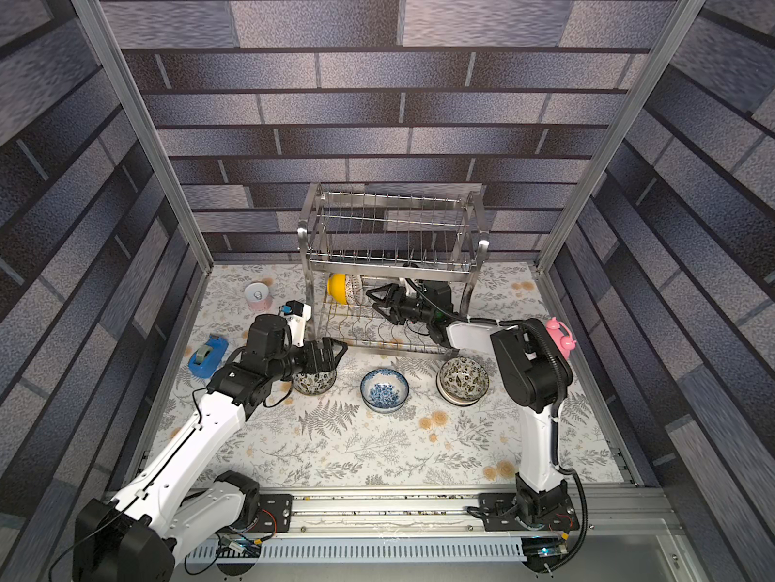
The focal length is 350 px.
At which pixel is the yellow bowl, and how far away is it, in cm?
(336, 284), 102.6 cm
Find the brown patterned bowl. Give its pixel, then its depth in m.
(355, 282), 1.111 m
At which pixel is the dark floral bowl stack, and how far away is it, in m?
(460, 381), 0.904 m
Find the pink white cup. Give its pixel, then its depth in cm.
(257, 294), 107.1 cm
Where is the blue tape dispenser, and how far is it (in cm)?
(209, 356), 96.0 cm
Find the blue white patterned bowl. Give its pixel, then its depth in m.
(383, 391), 0.905 m
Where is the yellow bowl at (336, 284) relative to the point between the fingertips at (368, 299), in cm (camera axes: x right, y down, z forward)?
-9.1, -4.2, 6.7
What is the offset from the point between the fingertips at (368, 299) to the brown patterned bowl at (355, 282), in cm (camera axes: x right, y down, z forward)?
-3.7, -5.3, 15.2
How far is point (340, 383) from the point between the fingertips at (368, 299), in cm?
24.0
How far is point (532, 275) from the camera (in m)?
1.213
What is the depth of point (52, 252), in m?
0.632
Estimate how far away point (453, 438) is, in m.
0.862
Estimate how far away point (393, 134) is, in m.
0.936
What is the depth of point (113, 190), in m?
0.792
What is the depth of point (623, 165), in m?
0.902
